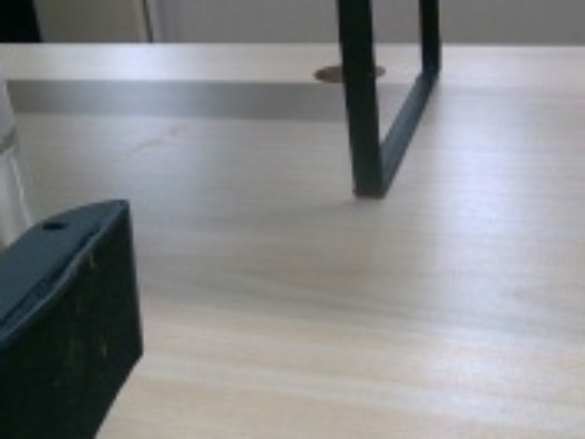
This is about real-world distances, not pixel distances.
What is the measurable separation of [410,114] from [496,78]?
125mm

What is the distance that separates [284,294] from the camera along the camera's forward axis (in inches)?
11.99

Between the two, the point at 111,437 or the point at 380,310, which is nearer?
the point at 111,437

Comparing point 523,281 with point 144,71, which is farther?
point 144,71

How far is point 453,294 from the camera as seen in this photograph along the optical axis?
29.1 centimetres

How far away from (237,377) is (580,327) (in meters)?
0.13

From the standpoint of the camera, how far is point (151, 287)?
1.046 ft

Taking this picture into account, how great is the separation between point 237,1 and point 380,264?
1.39m

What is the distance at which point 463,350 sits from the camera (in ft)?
0.84

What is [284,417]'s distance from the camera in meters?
0.24

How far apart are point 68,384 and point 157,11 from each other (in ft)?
5.52

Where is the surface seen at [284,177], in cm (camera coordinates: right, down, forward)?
(-0.4, -2.4, 41.2)

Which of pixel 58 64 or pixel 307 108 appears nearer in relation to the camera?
pixel 307 108

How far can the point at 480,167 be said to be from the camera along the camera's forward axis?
1.310 feet

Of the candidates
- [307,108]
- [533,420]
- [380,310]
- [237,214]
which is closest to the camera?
[533,420]

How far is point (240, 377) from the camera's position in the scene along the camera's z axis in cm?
25.8

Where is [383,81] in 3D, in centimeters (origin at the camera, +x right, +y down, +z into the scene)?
(7.1, -10.6, 55.0)

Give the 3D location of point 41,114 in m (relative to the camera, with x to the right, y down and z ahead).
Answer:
(-0.189, -0.080, 0.564)

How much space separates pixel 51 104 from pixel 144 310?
1.101 feet

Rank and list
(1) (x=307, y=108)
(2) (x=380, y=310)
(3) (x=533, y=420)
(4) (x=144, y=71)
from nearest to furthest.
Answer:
(3) (x=533, y=420) < (2) (x=380, y=310) < (1) (x=307, y=108) < (4) (x=144, y=71)

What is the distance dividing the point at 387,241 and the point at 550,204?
0.287ft

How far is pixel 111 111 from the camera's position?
559 millimetres

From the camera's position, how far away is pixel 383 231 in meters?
0.34
